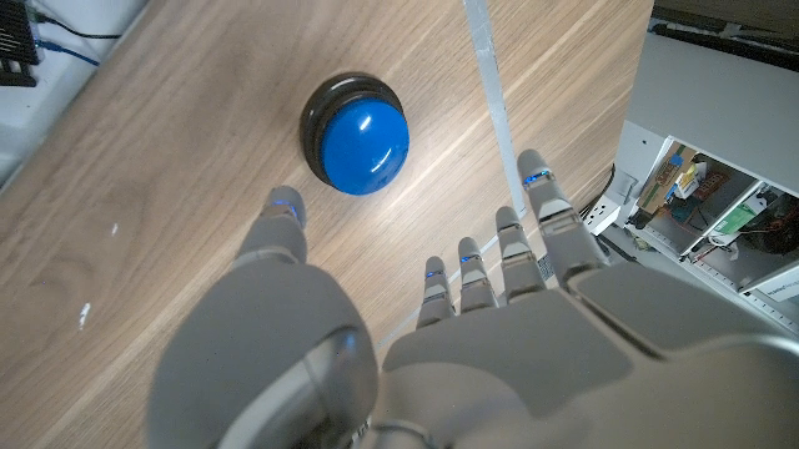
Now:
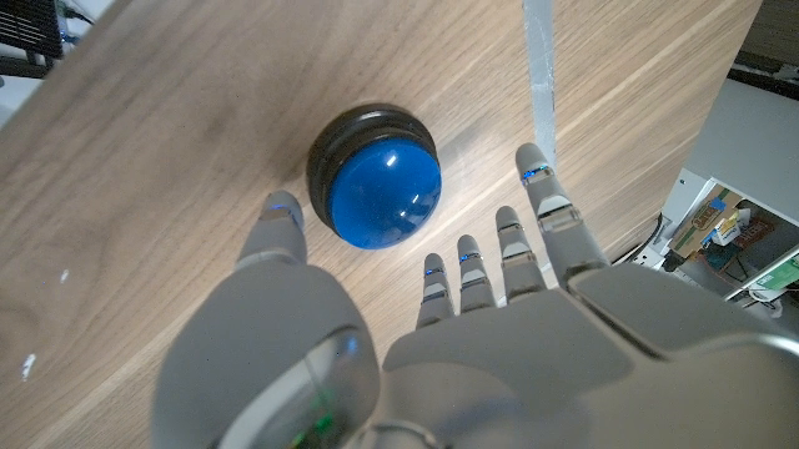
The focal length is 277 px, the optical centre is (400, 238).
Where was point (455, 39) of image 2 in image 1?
[408, 16]
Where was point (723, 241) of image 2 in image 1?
[684, 194]
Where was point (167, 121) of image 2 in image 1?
[192, 94]
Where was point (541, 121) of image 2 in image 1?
[488, 82]
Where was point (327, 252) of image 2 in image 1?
[321, 206]
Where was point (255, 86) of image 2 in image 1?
[256, 62]
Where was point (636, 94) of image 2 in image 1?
[568, 54]
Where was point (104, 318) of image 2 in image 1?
[143, 269]
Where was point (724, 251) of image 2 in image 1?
[686, 204]
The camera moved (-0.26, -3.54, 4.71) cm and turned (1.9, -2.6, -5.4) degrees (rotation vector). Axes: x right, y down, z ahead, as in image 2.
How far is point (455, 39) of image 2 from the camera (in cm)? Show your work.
In image 1: (408, 16)
Lens distortion: small, but non-square pixels can throw off triangulation
Depth by eye ≈ 15.7 cm
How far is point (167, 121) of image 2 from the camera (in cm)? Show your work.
In image 1: (192, 94)
Lens distortion: small, but non-square pixels can throw off triangulation
Depth by eye ≈ 12.6 cm
